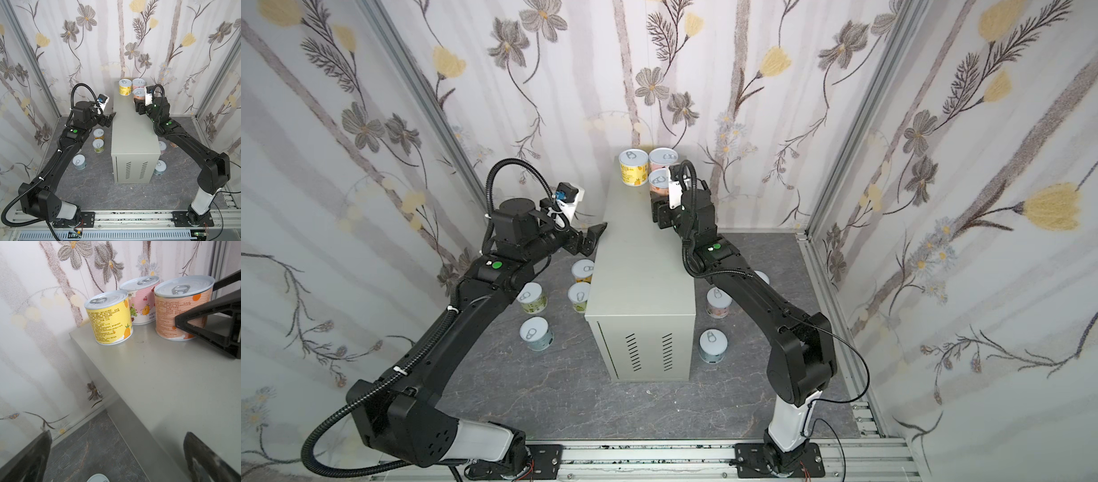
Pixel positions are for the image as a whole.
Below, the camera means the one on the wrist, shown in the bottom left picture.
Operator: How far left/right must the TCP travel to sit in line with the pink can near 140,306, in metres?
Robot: right: 0.046 m
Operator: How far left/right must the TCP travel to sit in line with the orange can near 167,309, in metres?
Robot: right: 0.071 m
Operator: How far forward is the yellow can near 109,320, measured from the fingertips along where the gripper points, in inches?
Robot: roughly 5.8 in
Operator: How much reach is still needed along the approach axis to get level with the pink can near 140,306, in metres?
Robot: roughly 0.193 m
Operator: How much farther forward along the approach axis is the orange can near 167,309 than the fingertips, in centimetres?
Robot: roughly 12.8 cm
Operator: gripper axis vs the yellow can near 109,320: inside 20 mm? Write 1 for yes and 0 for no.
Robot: 0
